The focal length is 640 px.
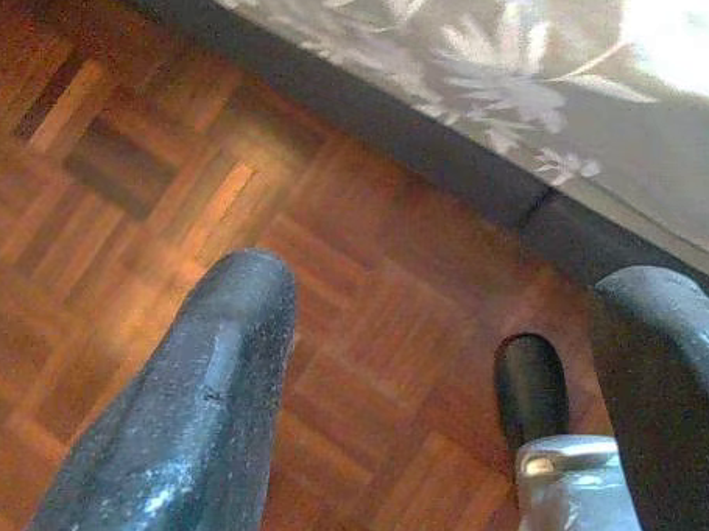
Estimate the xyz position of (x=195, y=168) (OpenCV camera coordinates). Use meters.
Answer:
(-0.187, -0.114, 0.760)

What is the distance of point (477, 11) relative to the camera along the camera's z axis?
322 mm

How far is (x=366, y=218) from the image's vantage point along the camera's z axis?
72.3 centimetres

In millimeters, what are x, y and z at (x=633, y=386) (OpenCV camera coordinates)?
(40, 17, 87)

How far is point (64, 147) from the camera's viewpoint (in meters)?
0.791

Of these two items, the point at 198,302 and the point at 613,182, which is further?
the point at 613,182

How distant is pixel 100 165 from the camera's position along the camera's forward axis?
0.780 meters

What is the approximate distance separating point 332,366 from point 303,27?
38.3 cm

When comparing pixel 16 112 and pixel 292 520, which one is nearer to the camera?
pixel 292 520

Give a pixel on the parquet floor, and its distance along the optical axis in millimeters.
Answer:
(84, 167), 783 millimeters

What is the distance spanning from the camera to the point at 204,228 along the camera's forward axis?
0.752 meters

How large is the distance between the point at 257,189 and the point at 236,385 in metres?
0.695

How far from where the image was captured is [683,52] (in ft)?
0.890

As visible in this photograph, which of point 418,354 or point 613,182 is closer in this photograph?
point 613,182

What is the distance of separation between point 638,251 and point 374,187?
33.5cm

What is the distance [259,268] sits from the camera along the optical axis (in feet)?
0.320

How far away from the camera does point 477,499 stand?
0.681m

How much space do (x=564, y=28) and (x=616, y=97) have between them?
0.142ft
